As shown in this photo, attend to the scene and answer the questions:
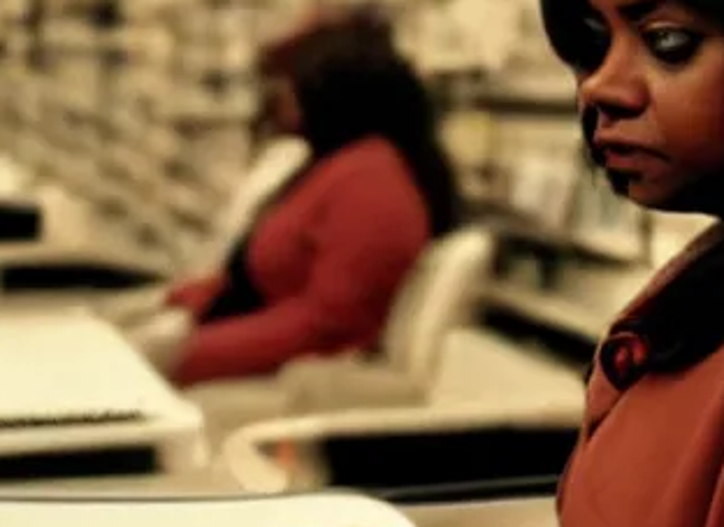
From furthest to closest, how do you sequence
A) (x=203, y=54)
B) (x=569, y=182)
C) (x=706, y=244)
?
(x=203, y=54) > (x=569, y=182) > (x=706, y=244)

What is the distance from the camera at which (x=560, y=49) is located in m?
1.16

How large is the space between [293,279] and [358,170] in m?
0.31

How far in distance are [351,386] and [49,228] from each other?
1807 millimetres

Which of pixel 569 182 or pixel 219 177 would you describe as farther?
pixel 219 177

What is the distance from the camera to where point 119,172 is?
40.3 ft

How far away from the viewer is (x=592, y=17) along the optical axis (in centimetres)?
110

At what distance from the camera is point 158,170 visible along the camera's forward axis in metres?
11.3

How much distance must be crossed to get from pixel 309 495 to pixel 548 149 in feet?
19.6

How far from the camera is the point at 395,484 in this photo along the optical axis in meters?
2.57

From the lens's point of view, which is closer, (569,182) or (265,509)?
(265,509)

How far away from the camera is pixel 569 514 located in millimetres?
1165

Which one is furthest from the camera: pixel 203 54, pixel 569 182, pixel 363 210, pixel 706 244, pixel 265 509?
pixel 203 54

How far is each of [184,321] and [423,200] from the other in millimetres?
632

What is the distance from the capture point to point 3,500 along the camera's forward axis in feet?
6.48

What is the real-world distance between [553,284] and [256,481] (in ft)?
20.1

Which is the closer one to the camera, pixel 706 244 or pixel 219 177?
pixel 706 244

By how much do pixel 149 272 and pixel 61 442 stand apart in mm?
2932

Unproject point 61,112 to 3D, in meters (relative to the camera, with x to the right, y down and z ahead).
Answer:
(-1.82, -0.92, 13.10)

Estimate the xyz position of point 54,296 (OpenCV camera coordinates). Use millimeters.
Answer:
(-737, 78, 5185)

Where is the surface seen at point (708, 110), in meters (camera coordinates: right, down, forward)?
(0.17, -0.07, 1.01)

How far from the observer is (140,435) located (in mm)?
2390

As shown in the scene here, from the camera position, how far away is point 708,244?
3.81 feet
